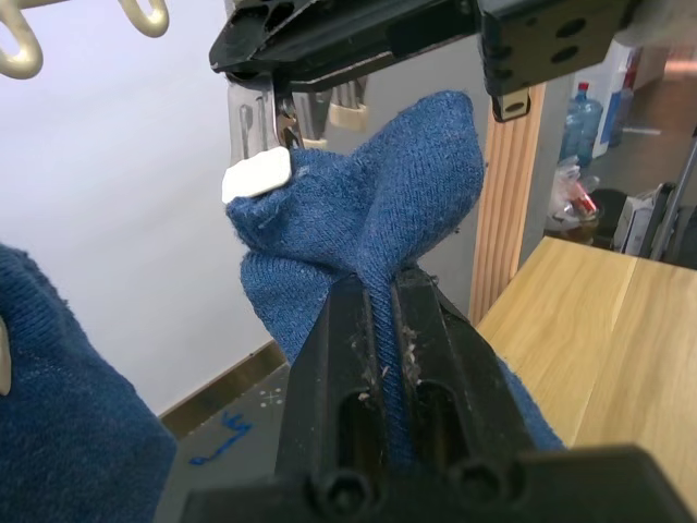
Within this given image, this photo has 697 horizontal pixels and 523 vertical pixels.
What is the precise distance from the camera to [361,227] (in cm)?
9.8

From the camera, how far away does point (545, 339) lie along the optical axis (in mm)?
358

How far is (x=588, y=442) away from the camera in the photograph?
0.274 m

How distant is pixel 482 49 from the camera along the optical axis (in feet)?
0.314

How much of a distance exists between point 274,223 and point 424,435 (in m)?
0.061

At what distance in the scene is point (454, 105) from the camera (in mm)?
90

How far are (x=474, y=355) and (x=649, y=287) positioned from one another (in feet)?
1.408

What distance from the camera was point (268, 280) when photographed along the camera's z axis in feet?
0.362

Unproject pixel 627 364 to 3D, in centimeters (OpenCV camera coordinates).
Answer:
(21.4, 8.1, 32.8)

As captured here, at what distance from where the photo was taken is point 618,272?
16.92 inches

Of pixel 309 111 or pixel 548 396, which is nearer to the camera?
pixel 309 111

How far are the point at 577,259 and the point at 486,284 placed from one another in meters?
0.107

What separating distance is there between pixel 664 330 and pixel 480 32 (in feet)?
1.207

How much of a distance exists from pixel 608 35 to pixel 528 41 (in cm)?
1.9

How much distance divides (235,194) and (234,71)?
0.112 feet

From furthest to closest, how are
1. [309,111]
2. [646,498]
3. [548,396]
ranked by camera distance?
[548,396]
[309,111]
[646,498]

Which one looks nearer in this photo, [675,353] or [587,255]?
[675,353]

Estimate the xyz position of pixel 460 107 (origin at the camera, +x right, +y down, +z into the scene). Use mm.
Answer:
(23, -32, 90)

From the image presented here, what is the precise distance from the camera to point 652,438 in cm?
27.3

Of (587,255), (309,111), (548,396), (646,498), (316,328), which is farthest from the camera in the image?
(587,255)

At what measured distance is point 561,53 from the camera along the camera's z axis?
0.319 ft

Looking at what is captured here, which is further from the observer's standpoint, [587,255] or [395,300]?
[587,255]

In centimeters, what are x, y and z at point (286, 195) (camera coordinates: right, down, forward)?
(-1.5, -1.6, 10.4)
